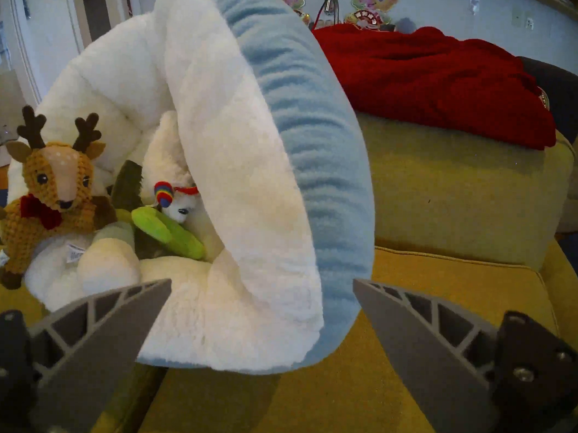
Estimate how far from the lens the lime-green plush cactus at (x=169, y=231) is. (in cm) It's roughly 32.6 cm from the lens.
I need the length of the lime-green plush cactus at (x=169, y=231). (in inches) 4.3 in end to end.
